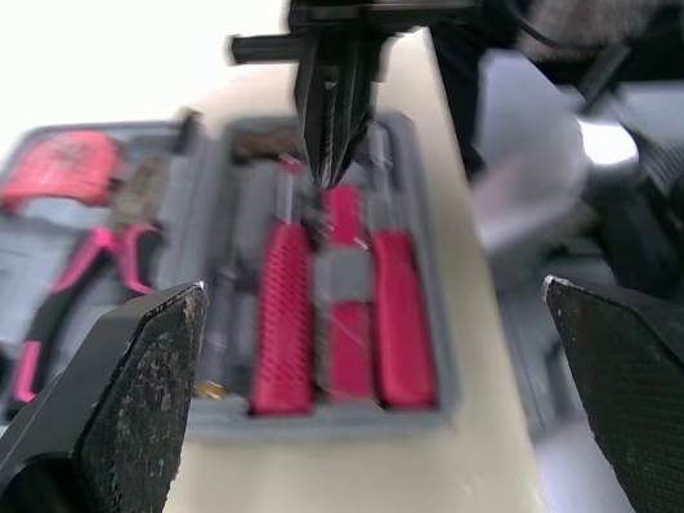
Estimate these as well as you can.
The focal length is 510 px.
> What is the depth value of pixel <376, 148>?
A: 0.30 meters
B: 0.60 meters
A
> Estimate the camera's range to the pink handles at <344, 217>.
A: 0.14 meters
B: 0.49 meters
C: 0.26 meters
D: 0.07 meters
C
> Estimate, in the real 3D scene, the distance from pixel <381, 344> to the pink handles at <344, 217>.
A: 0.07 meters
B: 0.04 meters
A
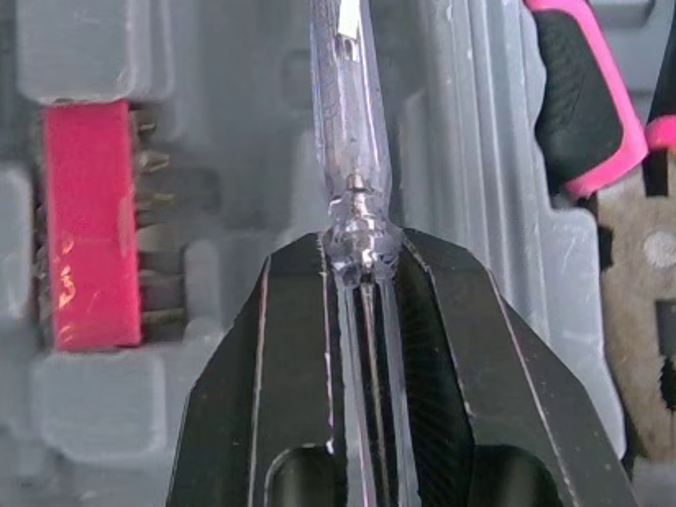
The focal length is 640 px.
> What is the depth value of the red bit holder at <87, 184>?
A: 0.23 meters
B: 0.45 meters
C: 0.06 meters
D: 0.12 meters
D
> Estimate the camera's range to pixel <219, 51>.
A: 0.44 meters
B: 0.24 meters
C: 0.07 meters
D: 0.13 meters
D
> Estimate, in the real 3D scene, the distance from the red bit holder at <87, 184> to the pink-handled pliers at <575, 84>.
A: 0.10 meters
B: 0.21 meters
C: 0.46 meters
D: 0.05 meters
A
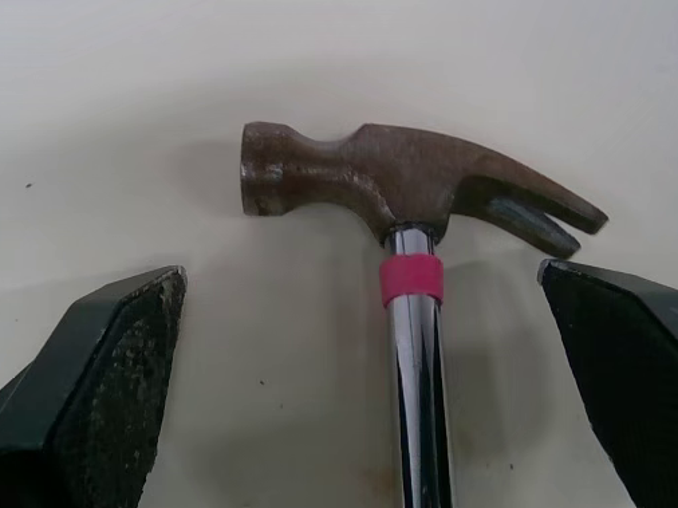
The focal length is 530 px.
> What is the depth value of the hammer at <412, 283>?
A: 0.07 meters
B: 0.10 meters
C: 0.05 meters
B
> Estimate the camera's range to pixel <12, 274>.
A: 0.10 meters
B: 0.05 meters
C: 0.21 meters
A
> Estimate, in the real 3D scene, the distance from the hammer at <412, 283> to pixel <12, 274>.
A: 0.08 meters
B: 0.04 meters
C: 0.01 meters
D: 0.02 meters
A
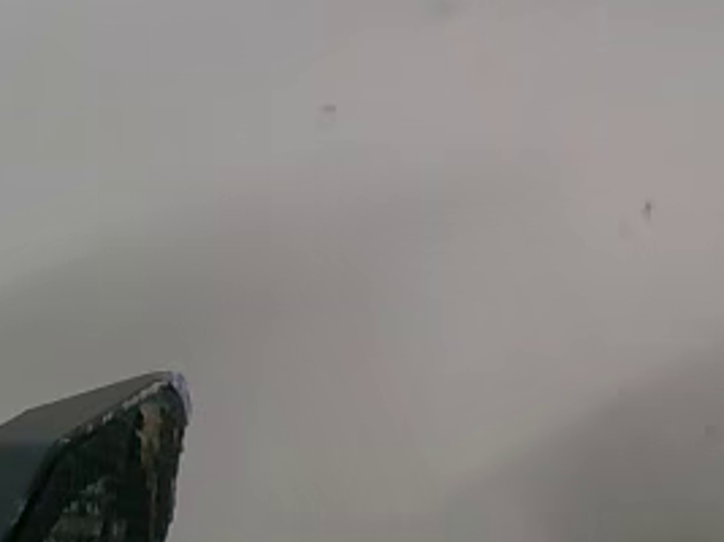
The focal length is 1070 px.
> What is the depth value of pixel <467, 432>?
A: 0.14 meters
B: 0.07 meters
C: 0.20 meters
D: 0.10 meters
A
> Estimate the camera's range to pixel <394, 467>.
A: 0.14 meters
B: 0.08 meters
A
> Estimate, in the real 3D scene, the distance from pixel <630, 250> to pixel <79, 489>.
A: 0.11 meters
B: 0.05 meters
A
